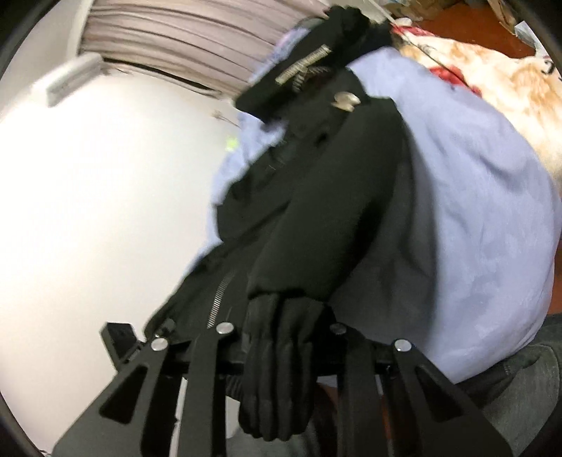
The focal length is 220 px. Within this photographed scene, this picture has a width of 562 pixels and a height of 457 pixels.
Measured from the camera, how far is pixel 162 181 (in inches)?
39.60

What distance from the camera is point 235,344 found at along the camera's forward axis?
7.6cm

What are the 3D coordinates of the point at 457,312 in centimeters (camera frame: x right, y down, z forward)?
(13.4, 5.8, 11.3)

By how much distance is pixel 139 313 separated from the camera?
67.5 centimetres

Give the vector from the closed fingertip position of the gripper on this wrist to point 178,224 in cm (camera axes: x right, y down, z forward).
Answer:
(-50.1, -9.2, 83.7)

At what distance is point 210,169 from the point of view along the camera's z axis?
4.086 ft

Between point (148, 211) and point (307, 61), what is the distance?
91.8 centimetres

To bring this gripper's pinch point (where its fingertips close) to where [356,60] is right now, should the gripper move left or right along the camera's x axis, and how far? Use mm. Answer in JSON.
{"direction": "right", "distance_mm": 182}

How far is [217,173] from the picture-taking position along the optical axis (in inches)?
28.90

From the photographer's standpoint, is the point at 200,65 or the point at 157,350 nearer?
the point at 157,350

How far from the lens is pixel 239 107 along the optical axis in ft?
2.087

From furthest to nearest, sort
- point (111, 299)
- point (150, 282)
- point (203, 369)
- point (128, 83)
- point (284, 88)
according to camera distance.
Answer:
1. point (128, 83)
2. point (150, 282)
3. point (111, 299)
4. point (284, 88)
5. point (203, 369)

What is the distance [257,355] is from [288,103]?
0.661 m

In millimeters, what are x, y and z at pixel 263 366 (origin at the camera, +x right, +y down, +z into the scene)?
(-6, 45, 65)

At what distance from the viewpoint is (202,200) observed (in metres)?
1.113

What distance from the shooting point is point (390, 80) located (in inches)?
9.81

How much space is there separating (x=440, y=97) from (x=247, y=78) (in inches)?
74.61

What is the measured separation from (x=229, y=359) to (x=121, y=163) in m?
1.266

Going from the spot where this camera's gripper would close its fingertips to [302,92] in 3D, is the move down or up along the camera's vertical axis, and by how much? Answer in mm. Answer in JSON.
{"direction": "up", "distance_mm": 442}

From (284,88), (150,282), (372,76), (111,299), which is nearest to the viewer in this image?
(372,76)

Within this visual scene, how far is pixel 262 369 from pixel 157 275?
904mm

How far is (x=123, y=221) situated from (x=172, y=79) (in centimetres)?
151.7

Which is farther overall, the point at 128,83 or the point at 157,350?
the point at 128,83

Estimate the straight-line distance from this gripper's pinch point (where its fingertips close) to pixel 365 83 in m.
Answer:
0.407

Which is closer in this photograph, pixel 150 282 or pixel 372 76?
pixel 372 76

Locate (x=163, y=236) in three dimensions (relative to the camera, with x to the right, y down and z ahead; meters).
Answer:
(-0.544, 0.006, 0.888)

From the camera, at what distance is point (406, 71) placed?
0.224 meters
